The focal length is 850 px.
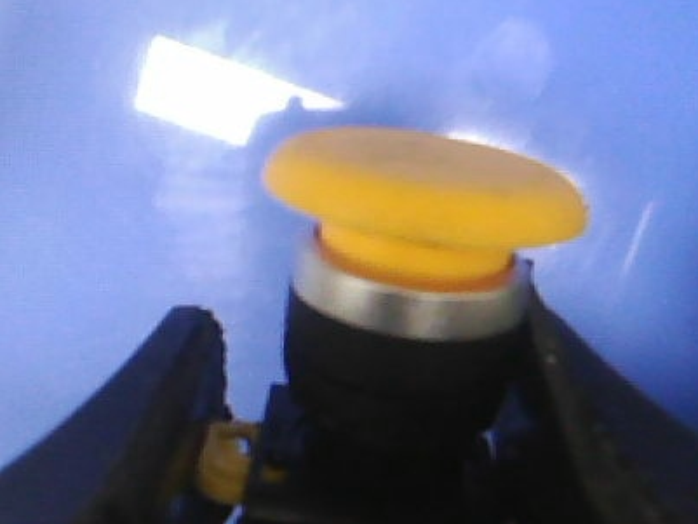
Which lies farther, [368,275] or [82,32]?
[82,32]

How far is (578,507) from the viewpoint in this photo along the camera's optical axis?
9.0cm

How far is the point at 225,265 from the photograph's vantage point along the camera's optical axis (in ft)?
0.60

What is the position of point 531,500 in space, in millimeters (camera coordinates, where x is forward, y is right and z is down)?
(108, 22, 29)

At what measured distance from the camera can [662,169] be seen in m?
0.18

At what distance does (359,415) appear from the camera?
0.11 metres

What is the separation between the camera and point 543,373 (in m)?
0.10

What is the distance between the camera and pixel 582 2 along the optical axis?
0.17 metres

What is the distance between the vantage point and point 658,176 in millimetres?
176

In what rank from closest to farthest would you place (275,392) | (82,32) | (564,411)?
1. (564,411)
2. (275,392)
3. (82,32)

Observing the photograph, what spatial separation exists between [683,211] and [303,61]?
0.09m

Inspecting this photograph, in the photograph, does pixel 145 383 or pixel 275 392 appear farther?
pixel 275 392

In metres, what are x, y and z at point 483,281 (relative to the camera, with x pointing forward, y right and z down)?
(0.107, 0.017, 0.002)

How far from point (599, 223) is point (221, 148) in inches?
3.20

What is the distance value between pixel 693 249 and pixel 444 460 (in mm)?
94

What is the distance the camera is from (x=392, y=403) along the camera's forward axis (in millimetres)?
105

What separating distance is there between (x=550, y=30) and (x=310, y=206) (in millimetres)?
92

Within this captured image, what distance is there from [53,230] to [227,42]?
54mm

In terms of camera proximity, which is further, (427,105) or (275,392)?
(427,105)

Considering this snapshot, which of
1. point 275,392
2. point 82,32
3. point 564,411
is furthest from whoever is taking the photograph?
point 82,32

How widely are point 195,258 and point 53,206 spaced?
32mm

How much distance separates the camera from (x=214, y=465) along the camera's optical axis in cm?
11.4

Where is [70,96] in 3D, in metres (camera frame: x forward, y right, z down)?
(0.178, -0.058, -0.035)
